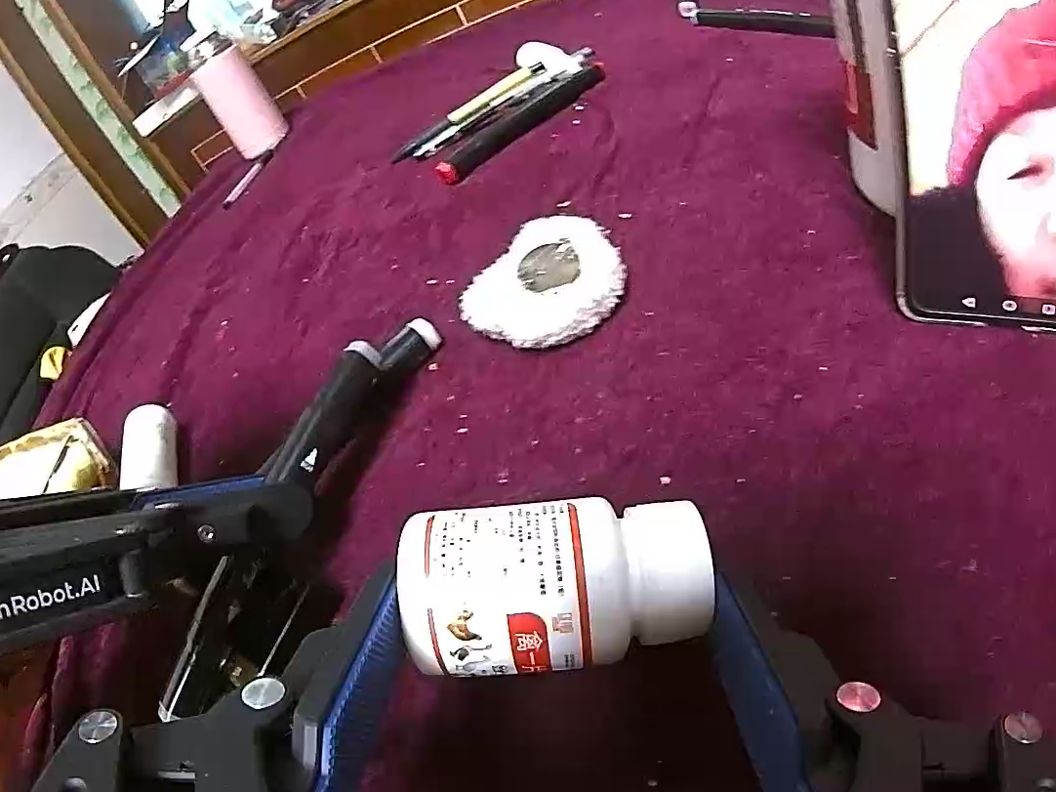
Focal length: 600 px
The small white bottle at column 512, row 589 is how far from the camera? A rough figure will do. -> 11 cm
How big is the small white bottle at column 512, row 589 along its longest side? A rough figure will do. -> 6 cm
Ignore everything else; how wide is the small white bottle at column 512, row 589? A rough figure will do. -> 3 cm
